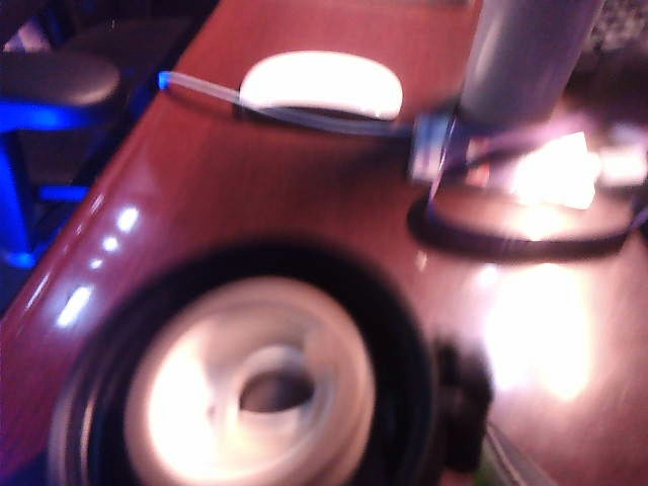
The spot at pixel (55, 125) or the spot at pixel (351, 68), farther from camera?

The spot at pixel (55, 125).

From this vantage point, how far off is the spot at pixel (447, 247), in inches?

~9.5 in.

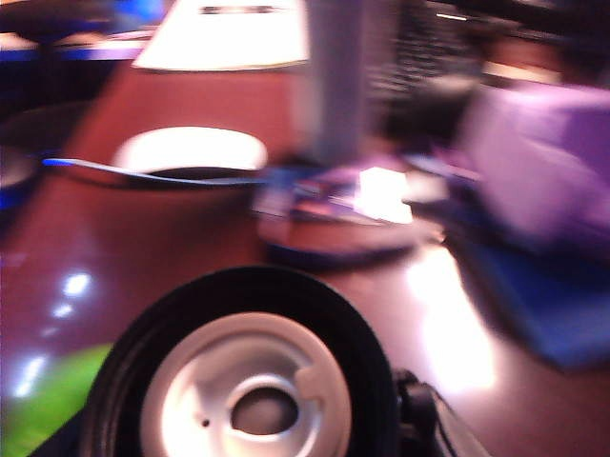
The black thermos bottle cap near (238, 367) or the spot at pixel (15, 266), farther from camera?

The spot at pixel (15, 266).

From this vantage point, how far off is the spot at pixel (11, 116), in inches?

~41.8 in.

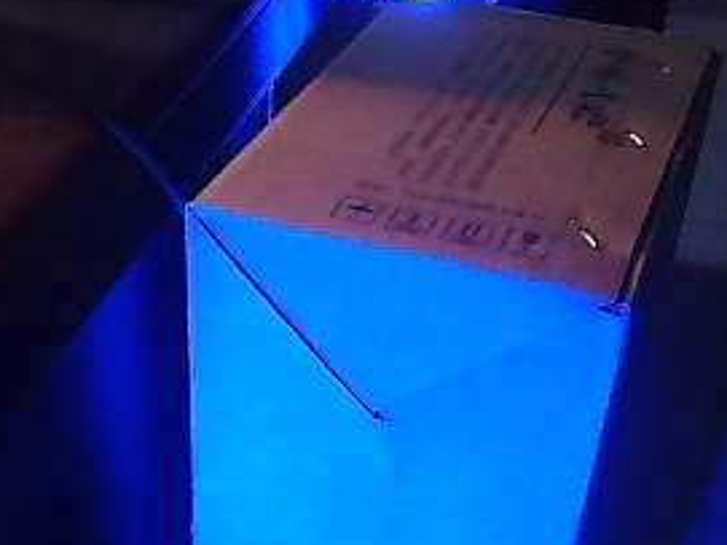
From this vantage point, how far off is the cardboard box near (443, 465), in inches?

~12.9 in.

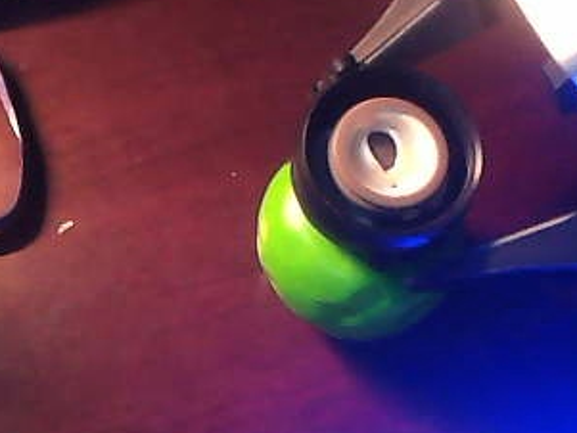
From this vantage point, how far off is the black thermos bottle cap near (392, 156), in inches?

~11.8 in.

